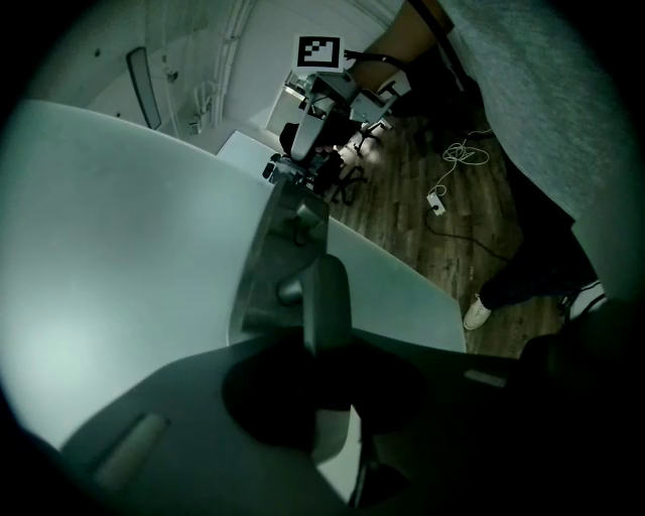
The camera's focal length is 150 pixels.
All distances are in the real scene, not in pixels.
How far is point <263, 152> away from point <259, 142>?
=> 0.30 m
How far is point <259, 142> from where the picture was taken?
=> 2.90 m
Out of point <229, 127> and point <422, 267>, which one is the farther away?
=> Point <229, 127>
Figure out whether point <407, 234> or point <263, 152> is nearer the camera.
=> Point <407, 234>
Range to point <228, 133>?
=> 2.54 m
What's the camera depth reading for point <357, 166>?
=> 2.01 m
How far is point <357, 166> to point <422, 267>?
=> 1.76 m
I'm wondering how far point <407, 234> is from point <229, 127>.
=> 4.19 m
